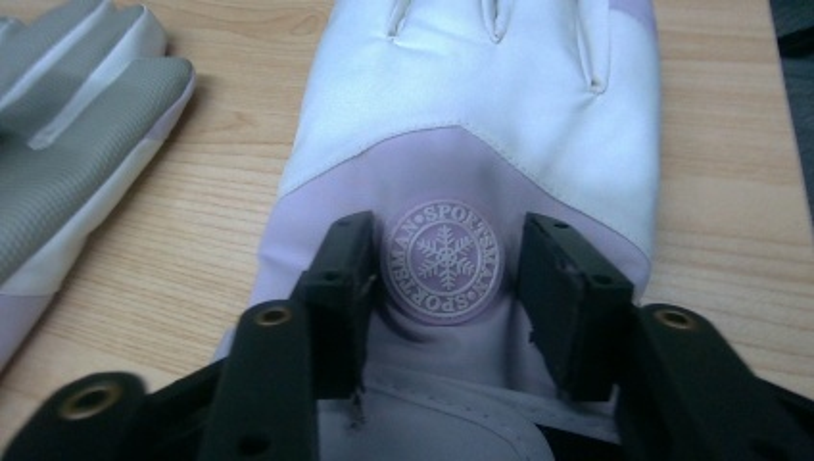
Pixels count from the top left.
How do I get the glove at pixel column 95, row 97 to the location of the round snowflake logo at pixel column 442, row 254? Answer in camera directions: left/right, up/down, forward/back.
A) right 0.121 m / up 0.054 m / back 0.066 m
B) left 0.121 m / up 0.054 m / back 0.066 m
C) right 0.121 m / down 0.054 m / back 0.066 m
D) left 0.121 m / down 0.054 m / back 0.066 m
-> C) right 0.121 m / down 0.054 m / back 0.066 m
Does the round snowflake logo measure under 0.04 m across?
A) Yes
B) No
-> A) Yes
